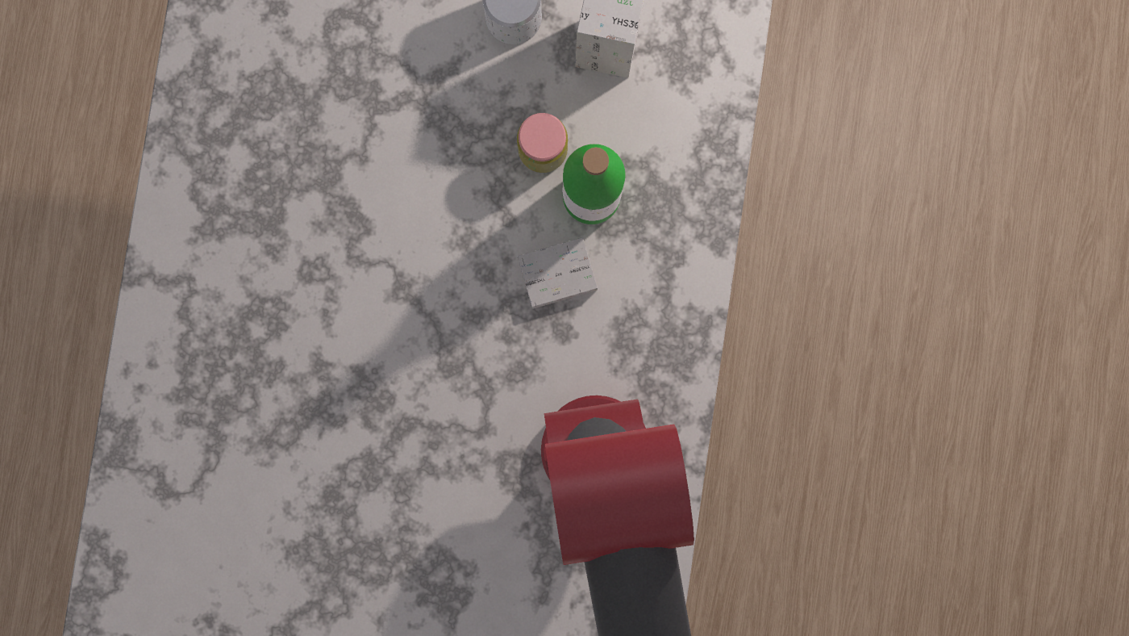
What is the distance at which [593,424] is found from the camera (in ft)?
7.065

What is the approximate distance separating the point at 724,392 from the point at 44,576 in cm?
122.9

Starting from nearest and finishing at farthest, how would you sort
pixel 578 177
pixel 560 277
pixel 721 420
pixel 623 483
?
pixel 623 483, pixel 578 177, pixel 560 277, pixel 721 420

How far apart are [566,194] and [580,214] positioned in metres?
0.065

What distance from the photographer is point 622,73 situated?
8.188 ft

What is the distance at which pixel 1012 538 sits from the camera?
334.1 cm

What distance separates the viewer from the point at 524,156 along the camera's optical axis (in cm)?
243.0

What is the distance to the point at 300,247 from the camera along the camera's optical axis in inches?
98.52

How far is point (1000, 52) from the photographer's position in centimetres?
340.3

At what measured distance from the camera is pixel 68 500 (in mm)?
3342

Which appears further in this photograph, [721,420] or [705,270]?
[721,420]

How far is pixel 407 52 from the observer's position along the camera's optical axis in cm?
252.1

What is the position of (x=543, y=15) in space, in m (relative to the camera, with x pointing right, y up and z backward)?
(-0.027, 0.399, -2.525)

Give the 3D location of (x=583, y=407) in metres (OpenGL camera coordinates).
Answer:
(0.024, -0.114, -2.453)

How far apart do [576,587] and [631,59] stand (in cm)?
68.0

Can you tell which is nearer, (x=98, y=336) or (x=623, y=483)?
(x=623, y=483)

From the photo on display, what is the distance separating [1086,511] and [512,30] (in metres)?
1.511
